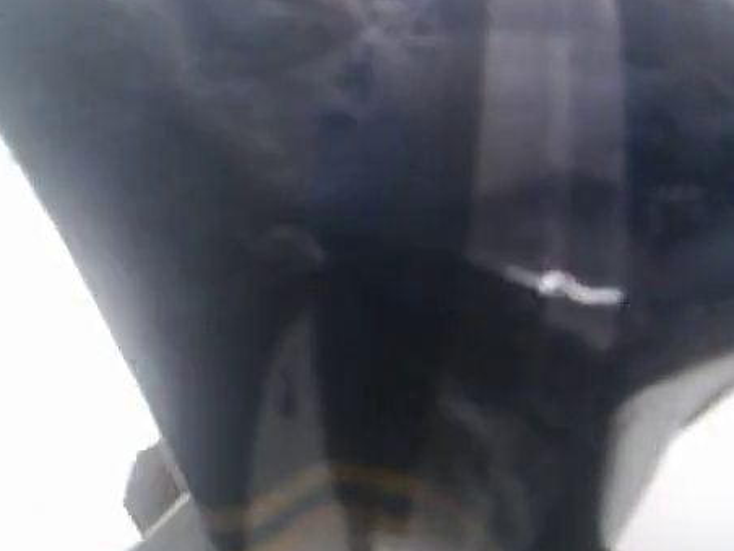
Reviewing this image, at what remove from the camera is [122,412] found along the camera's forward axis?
959 mm

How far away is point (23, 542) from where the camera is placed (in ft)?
2.798

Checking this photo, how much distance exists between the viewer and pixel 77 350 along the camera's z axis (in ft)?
3.576

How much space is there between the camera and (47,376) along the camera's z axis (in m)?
1.067

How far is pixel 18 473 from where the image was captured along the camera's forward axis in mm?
939

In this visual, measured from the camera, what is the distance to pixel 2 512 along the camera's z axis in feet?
2.946

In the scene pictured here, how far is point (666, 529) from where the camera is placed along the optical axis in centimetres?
62.1
